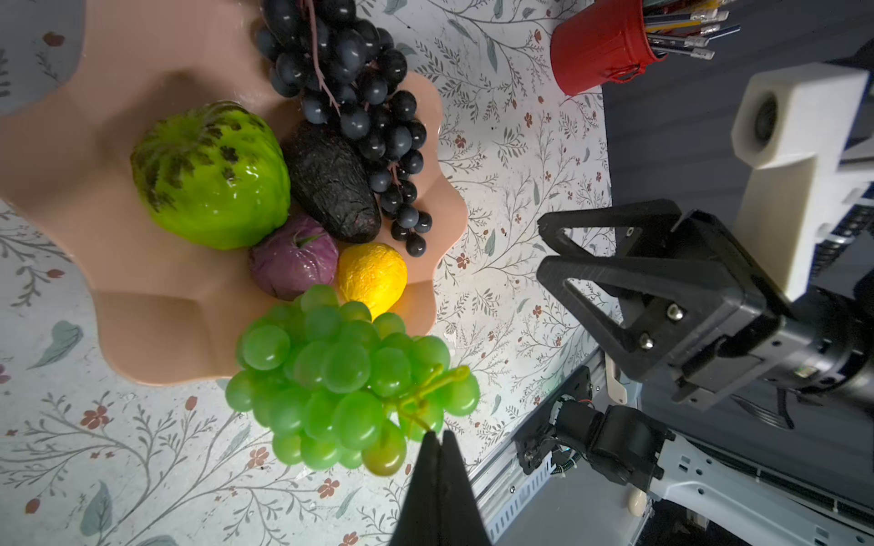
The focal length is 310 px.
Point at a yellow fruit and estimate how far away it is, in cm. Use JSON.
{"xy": [371, 266], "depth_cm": 22.0}
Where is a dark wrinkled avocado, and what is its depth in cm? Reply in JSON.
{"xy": [332, 192], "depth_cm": 21.2}
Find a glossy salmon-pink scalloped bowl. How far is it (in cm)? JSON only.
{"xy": [171, 58], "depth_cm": 17.2}
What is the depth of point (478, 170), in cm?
36.6
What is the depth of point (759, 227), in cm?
14.9
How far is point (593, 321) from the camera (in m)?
0.170
